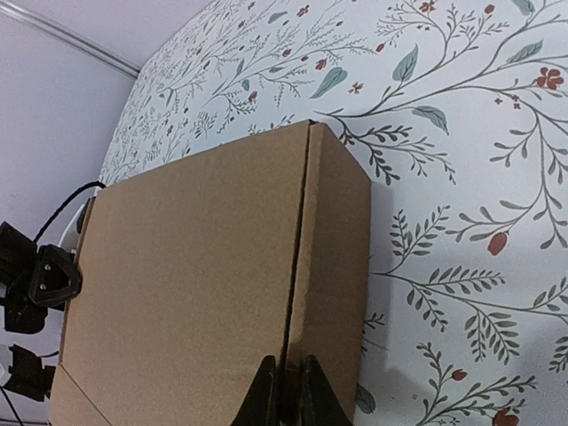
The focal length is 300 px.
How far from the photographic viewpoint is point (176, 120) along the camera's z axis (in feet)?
1.264

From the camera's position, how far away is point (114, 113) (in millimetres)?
719

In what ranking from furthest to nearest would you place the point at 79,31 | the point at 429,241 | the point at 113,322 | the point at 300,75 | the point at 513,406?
the point at 79,31, the point at 300,75, the point at 113,322, the point at 429,241, the point at 513,406

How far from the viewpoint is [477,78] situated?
0.134 metres

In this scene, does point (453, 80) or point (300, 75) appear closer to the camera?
point (453, 80)

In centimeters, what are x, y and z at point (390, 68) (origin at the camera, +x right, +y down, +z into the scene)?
(6.9, -9.4, 17.7)

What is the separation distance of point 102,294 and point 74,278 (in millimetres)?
64

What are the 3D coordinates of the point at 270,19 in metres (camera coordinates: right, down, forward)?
(-0.018, -0.224, 0.305)

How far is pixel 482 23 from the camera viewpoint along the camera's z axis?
136mm

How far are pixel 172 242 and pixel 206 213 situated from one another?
3.0 centimetres

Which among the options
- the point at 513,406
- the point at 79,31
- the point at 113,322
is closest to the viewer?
the point at 513,406

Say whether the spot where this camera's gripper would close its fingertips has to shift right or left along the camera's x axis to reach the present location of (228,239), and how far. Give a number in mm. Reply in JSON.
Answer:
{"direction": "left", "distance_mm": 27}

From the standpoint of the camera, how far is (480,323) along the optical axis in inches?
4.17

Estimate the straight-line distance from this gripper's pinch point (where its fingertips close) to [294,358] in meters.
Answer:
0.004

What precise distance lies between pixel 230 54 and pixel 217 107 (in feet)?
0.289

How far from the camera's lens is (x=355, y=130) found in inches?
7.16

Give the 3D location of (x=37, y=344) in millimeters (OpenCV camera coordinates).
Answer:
(-621, 335, 530)

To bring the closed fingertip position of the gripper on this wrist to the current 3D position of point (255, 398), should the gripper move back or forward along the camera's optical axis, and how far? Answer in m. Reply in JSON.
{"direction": "back", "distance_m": 0.024}

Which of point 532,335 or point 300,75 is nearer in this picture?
point 532,335

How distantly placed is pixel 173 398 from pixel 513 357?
15.8 centimetres

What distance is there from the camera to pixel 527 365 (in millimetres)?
86

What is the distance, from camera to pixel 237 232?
0.441 feet

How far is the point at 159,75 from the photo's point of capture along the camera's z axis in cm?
54.1

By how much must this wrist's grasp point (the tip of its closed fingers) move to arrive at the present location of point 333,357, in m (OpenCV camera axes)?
(0.019, 0.007, 0.021)

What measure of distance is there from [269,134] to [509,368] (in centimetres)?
15.6

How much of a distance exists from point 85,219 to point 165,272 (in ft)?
0.568
